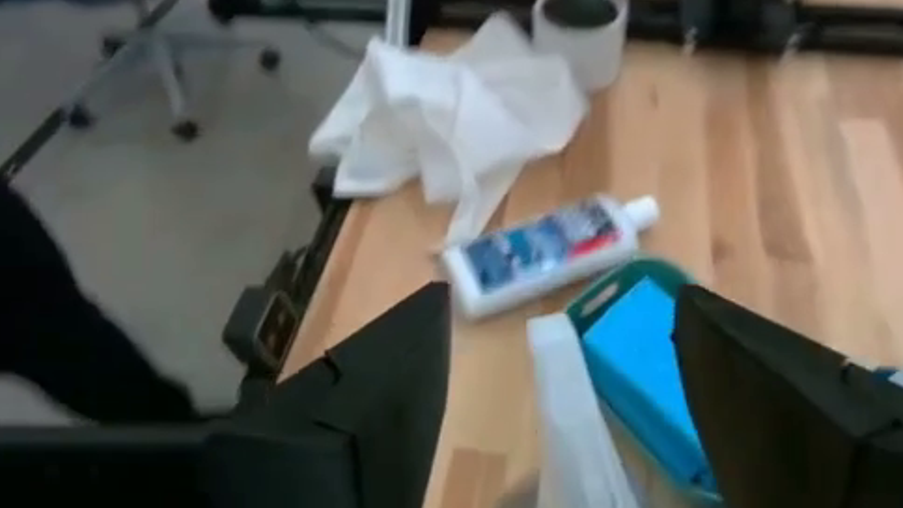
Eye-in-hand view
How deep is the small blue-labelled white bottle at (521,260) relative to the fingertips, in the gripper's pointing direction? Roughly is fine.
33 centimetres
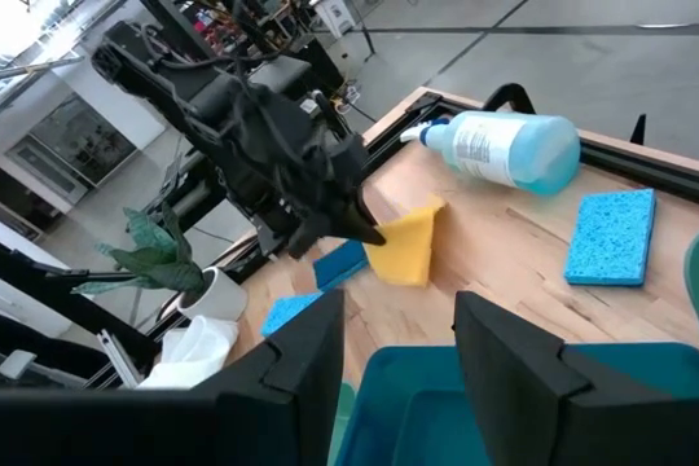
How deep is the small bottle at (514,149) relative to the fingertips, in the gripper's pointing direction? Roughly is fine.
37 centimetres
